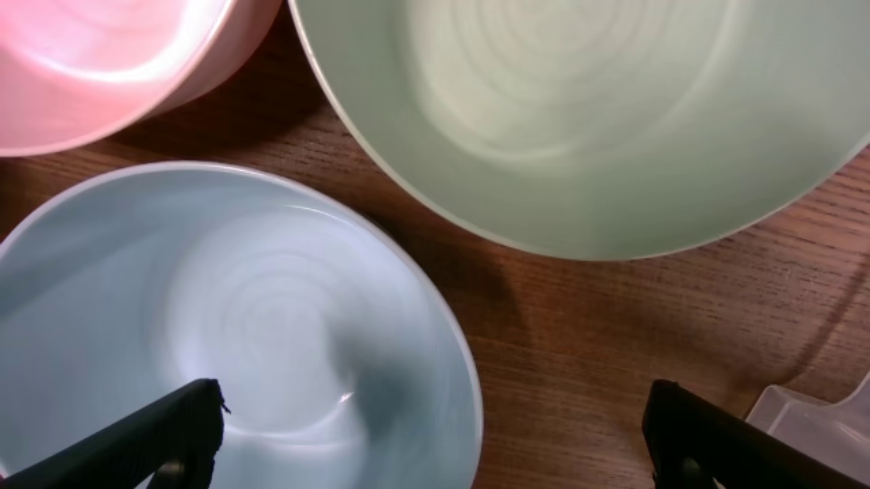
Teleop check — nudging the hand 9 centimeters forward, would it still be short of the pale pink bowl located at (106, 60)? no
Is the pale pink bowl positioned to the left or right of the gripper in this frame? left
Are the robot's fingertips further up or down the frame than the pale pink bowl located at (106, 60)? down
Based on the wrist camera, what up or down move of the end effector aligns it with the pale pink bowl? up 6.5 centimeters
